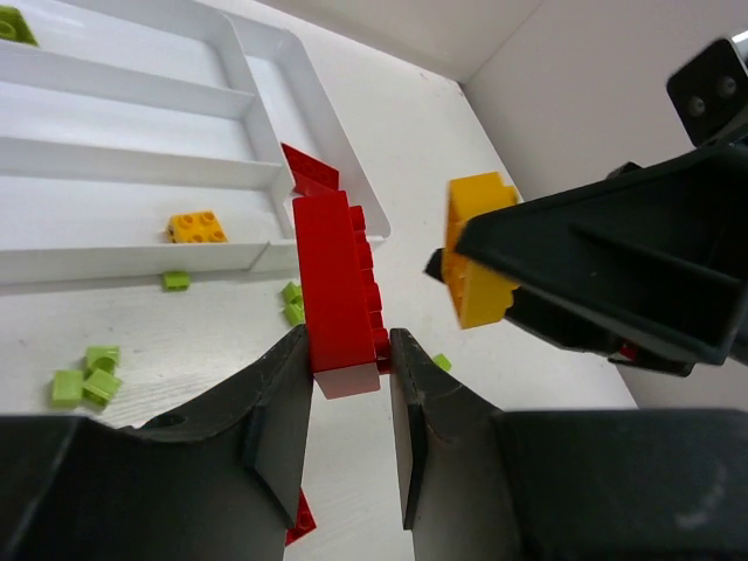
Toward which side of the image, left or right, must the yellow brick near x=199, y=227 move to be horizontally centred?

Right.

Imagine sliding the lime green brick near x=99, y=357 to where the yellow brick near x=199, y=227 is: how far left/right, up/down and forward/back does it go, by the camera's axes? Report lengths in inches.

Right by 1.1 inches / up by 3.2 inches / forward by 2.8 inches.

